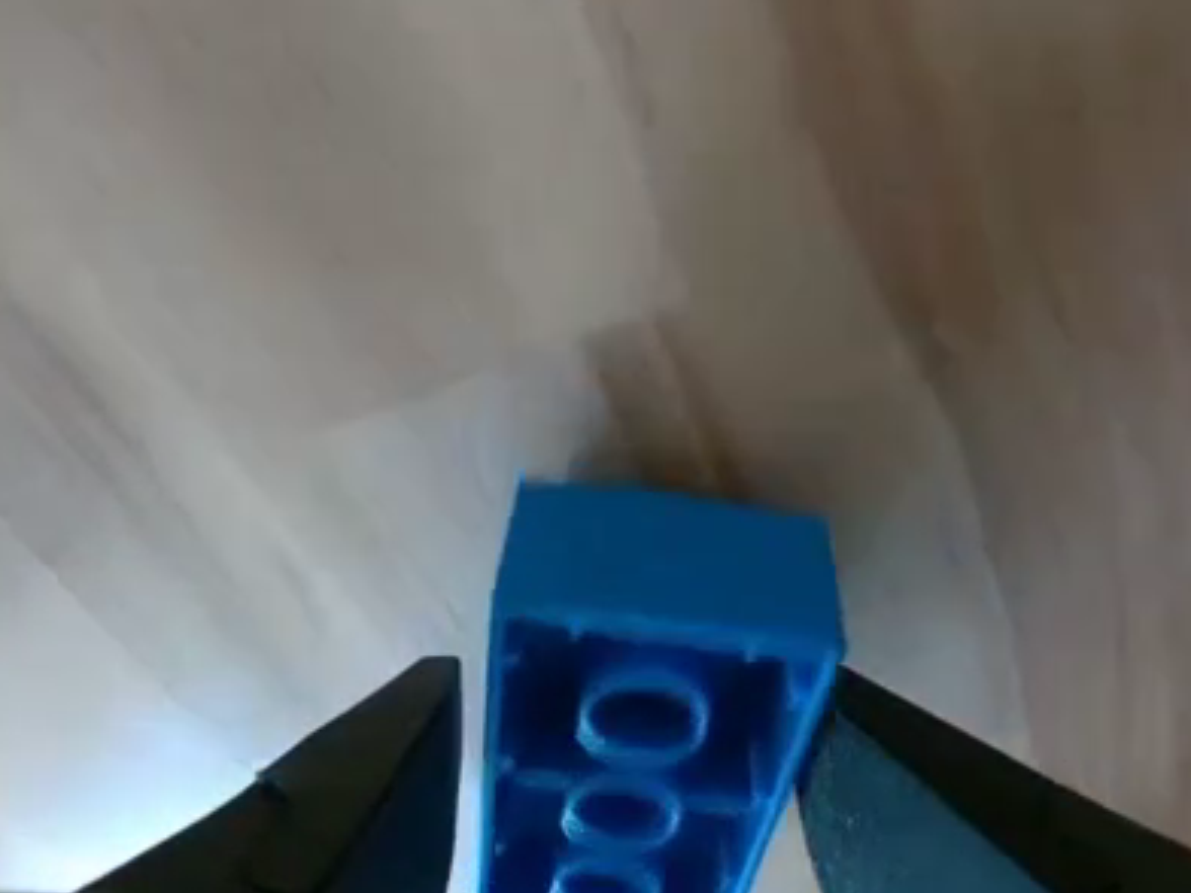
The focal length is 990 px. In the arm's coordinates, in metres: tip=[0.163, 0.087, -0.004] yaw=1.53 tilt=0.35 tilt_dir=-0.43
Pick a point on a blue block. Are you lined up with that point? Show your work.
Blue block: pixel (654, 727)
Spot straight below the gripper: (641, 708)
Gap right in the image: about 0.001 m
Gap up in the image: about 0.008 m
Image right, in the arm's axes = (cos(yaw), sin(yaw)) = (cos(1.53), sin(1.53)) = (0.041, 0.999)
Image up, in the arm's axes = (-sin(yaw), cos(yaw)) = (-0.999, 0.041)
Move = gap right * image right + gap up * image up = 0.001 * (0.041, 0.999) + 0.008 * (-0.999, 0.041) = (-0.008, 0.001) m
New position = tip + move = (0.163, 0.087) + (-0.008, 0.001) = (0.155, 0.088) m
Distance to move = sqrt((-0.008)^2 + 0.001^2) = 0.008 m
Lined up (within 0.02 m)? 0.008 < 0.02, so yes
